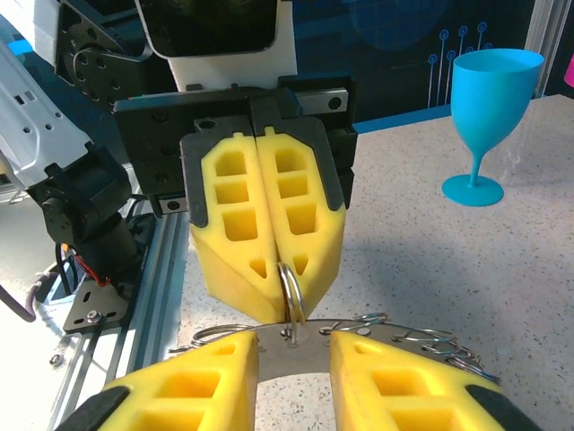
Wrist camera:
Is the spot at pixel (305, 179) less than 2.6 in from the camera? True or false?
false
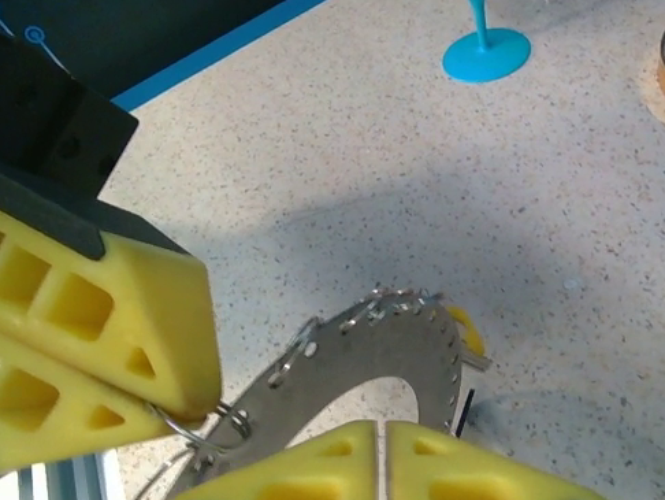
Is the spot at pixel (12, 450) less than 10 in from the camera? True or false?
true
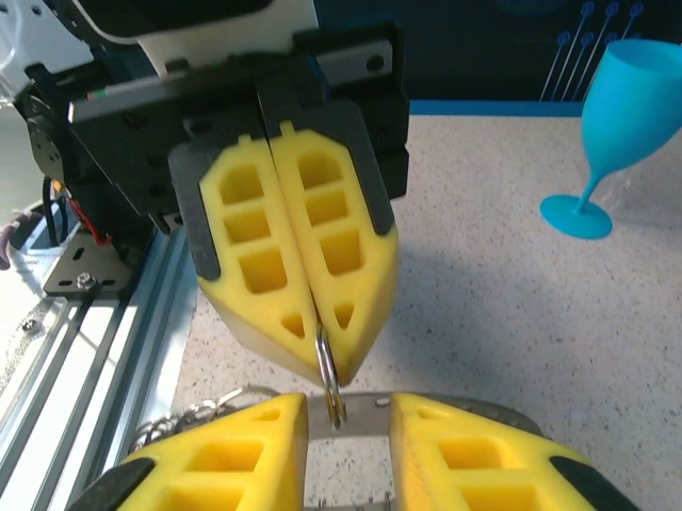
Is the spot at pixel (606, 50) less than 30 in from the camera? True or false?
true
